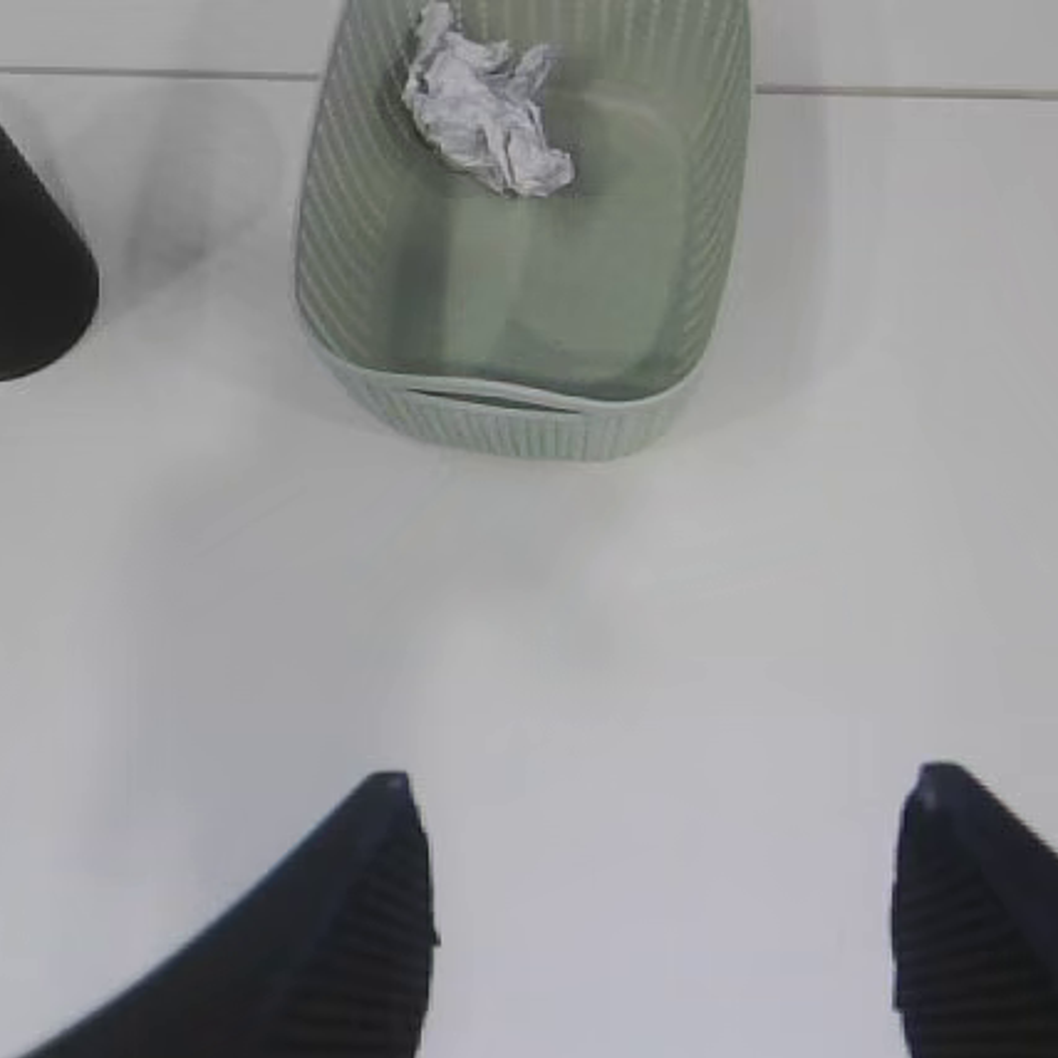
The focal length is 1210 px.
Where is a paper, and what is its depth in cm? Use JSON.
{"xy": [474, 100], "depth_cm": 48.8}
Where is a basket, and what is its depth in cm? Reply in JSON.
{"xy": [533, 328], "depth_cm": 52.0}
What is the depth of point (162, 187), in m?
0.528
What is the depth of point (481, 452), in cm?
50.0
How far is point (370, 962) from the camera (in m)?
0.096
